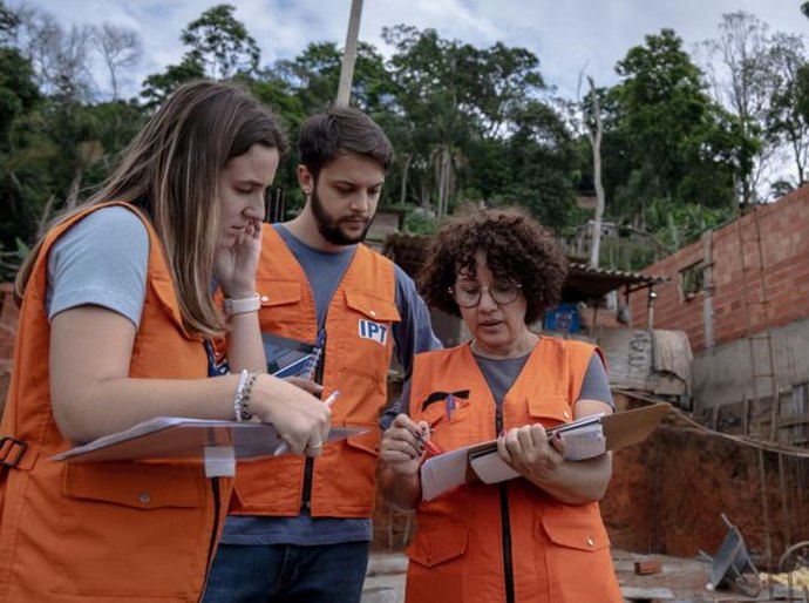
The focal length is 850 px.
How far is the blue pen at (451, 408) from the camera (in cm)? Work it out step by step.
Edge pixels: (450, 394), (450, 419)
Physical size across the view ~ 6.3 cm
Apparent size = 419 - 394 = 25 px
Distance from the camera = focal length * physical size / apparent size = 850 * 6.3 / 25 = 214.2 cm
